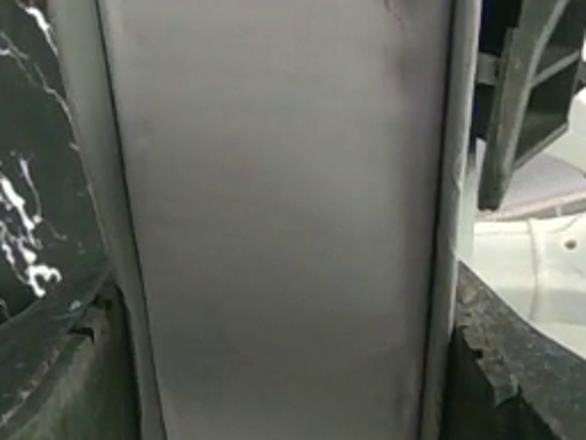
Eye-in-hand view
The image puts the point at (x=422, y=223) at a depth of 10 centimeters.
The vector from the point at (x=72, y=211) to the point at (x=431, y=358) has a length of 57 centimeters.
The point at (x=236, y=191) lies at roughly 10 centimeters from the camera.
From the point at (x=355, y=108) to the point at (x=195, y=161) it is 2 centimeters.
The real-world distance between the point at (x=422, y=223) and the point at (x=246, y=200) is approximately 2 centimeters.
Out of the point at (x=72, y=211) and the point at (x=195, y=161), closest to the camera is the point at (x=195, y=161).
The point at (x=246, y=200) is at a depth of 10 centimeters.
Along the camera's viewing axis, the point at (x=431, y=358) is 12 centimeters out.
